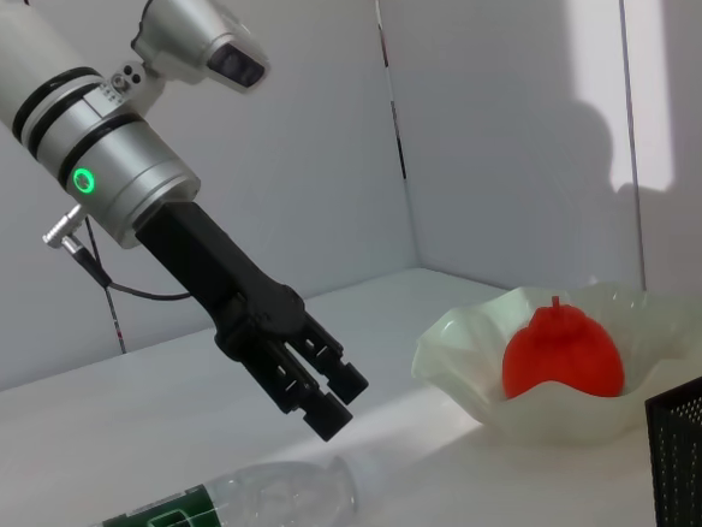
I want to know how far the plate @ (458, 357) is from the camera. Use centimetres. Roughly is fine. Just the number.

58

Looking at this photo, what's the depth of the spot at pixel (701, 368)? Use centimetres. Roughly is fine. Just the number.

46

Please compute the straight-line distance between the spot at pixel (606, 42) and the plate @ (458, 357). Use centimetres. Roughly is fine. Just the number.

29

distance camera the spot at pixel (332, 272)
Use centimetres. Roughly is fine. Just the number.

96

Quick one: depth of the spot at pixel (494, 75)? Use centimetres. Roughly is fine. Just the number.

75

